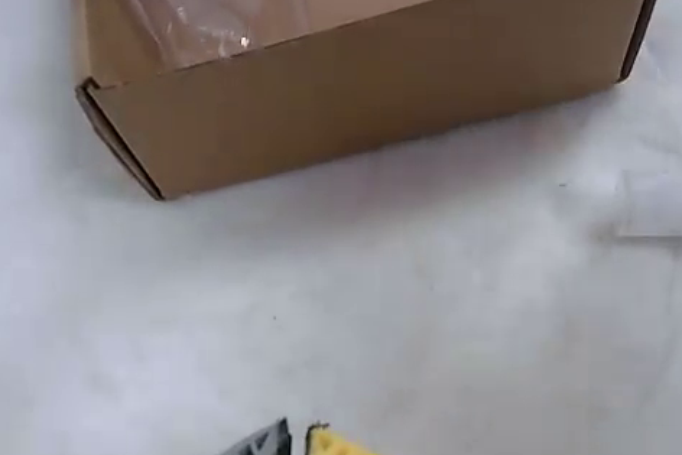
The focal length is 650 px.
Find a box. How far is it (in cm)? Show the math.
Pixel: (364, 70)
Edges: (75, 83), (613, 83)
Size in pixels = 613 - 75 = 538 px
Actual size ~ 15.7 cm
Distance from the camera = focal length * actual size / size in pixels = 650 * 15.7 / 538 = 19.0 cm
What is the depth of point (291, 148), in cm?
20.5
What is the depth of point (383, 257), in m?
0.197
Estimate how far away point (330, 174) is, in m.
0.213
